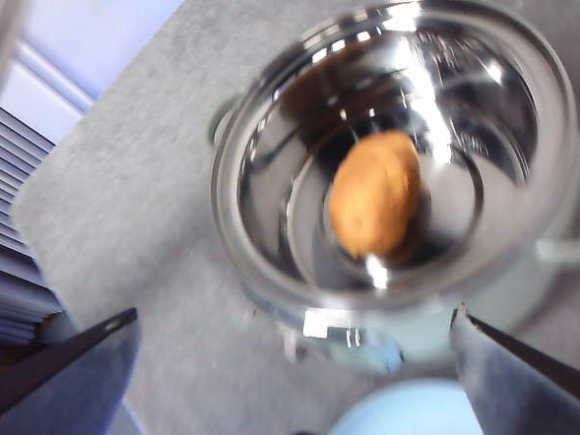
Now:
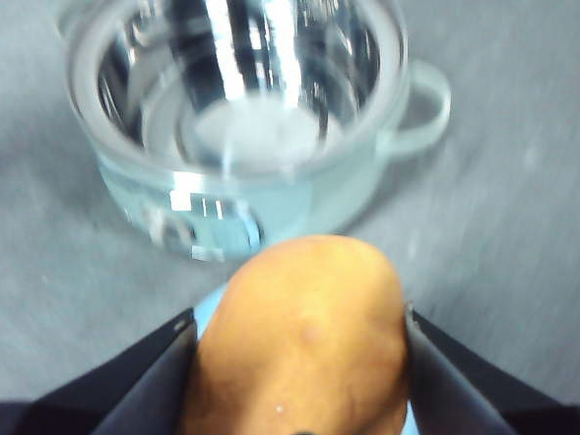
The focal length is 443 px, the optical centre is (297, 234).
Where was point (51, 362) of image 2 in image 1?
out of view
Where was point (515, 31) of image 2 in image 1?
out of view
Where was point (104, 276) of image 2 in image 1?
[261, 365]
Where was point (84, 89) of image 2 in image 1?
[223, 210]
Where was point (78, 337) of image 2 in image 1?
[239, 427]
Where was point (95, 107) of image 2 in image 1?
[232, 228]
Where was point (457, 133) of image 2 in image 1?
out of view
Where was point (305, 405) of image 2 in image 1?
out of view
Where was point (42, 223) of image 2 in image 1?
[213, 308]
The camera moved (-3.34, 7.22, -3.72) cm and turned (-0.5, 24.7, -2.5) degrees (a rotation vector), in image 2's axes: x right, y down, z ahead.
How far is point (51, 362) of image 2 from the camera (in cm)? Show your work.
In image 1: out of view, so can't triangulate
Estimated depth ≈ 35.2 cm
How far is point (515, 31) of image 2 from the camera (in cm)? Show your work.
In image 1: out of view, so can't triangulate
Estimated depth ≈ 48.2 cm
